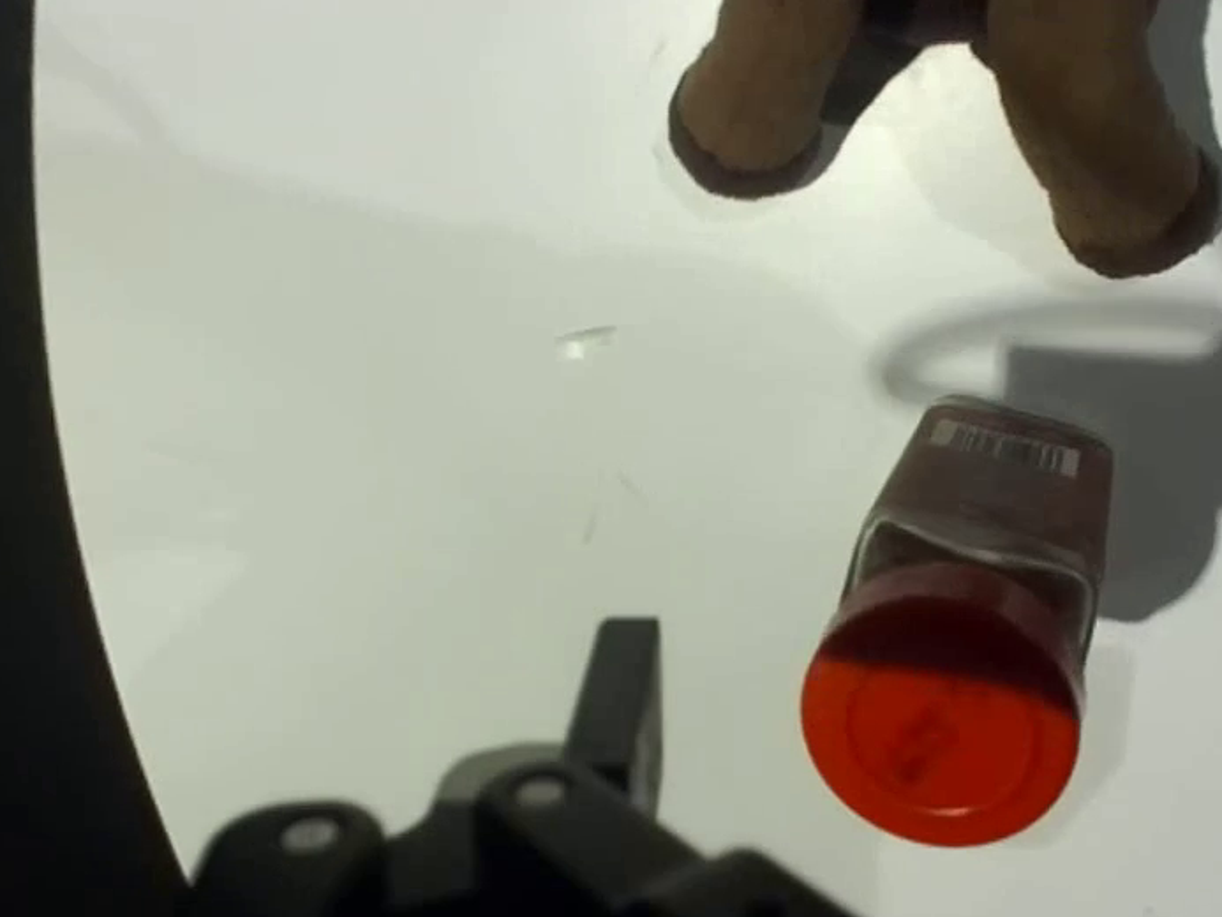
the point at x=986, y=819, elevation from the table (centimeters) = 11
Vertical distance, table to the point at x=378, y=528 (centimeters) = 0
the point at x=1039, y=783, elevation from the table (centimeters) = 11
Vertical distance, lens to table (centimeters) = 28
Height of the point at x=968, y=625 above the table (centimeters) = 11
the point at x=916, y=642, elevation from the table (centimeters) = 11
